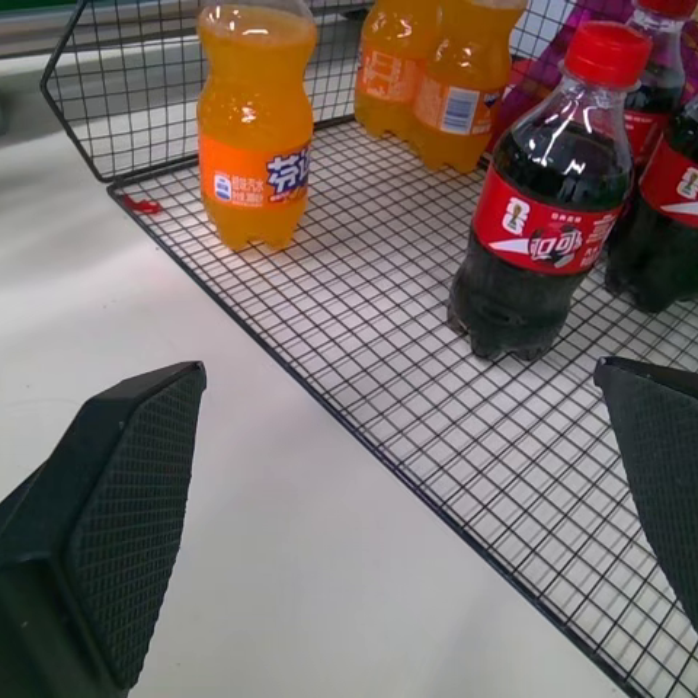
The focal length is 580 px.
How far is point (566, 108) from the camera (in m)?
0.230
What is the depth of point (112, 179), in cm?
37.4
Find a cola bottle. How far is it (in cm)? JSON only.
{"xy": [537, 198], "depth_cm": 23.8}
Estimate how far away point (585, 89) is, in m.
0.222
